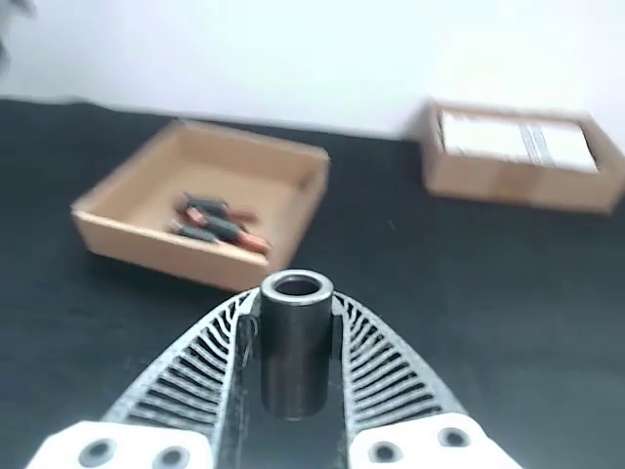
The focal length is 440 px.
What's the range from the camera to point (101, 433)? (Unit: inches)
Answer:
3.0 inches
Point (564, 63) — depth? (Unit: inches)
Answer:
18.2 inches
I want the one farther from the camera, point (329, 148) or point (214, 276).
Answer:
point (329, 148)
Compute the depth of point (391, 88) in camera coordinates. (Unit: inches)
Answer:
19.5 inches
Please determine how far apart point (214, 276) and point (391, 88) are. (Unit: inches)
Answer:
11.8 inches
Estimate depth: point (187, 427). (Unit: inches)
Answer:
3.2 inches
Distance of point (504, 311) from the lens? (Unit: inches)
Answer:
13.6 inches
